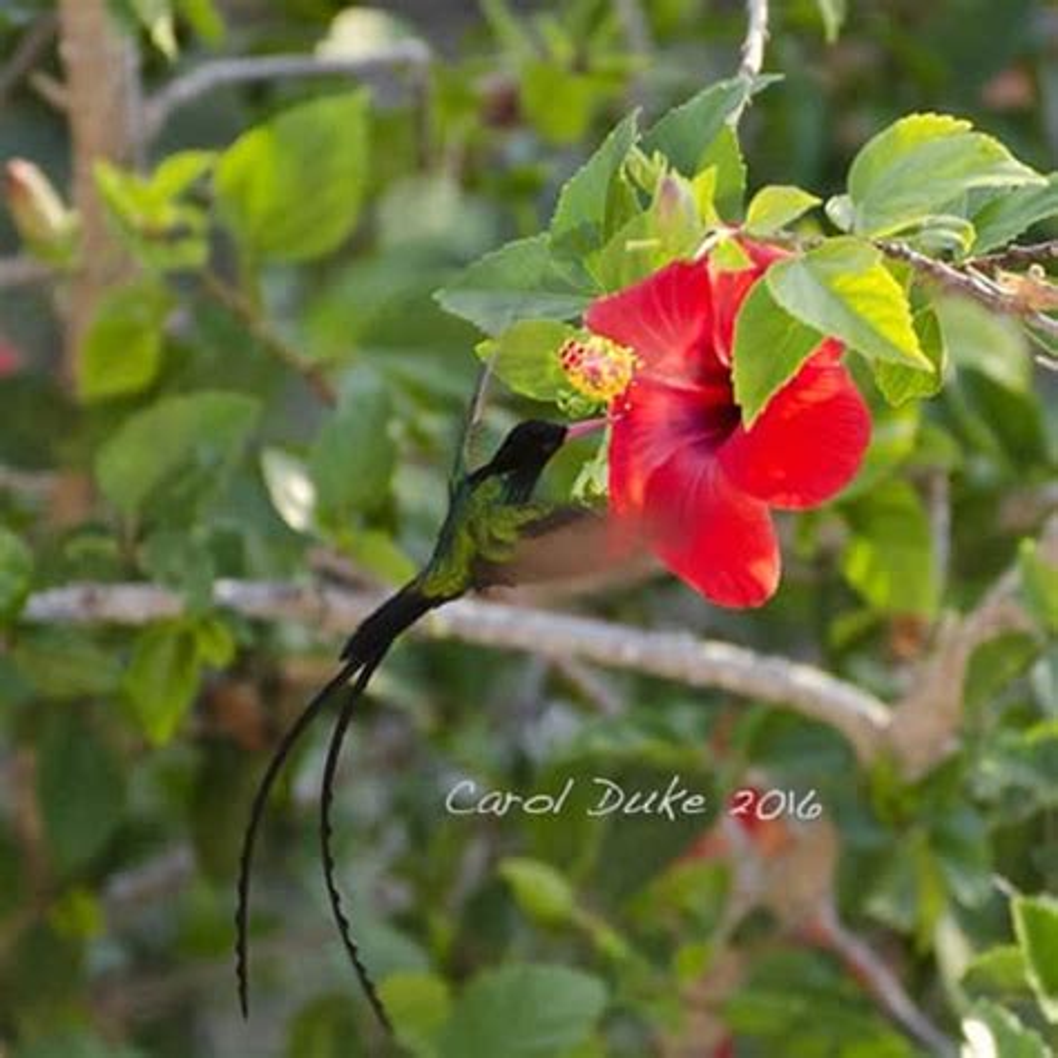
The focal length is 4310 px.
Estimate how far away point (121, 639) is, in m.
1.90
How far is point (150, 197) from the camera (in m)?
1.82
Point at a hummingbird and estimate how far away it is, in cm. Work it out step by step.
Position in the image: (440, 581)
Opposite edges: (239, 1001), (539, 420)
Size in the image = √((539 − 239)² + (1001 − 420)²) = 654 px
Physical size ≈ 19.5 cm
Distance = focal length × physical size ÷ size in the image = 4310 × 19.5 ÷ 654 = 128.5 cm
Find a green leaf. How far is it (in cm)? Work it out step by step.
Position in the image: (925, 172)
Opposite edges: (849, 193), (1007, 150)
Size in the image = √((1007 − 849)² + (193 − 150)²) = 164 px
Physical size ≈ 4.8 cm
Distance = focal length × physical size ÷ size in the image = 4310 × 4.8 ÷ 164 = 126.1 cm
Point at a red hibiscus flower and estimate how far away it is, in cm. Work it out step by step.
Position in the image: (706, 434)
Opposite edges: (670, 264), (764, 599)
Size in the image = √((764 − 670)² + (599 − 264)²) = 348 px
Physical size ≈ 10.2 cm
Distance = focal length × physical size ÷ size in the image = 4310 × 10.2 ÷ 348 = 126.3 cm
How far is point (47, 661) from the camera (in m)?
1.79
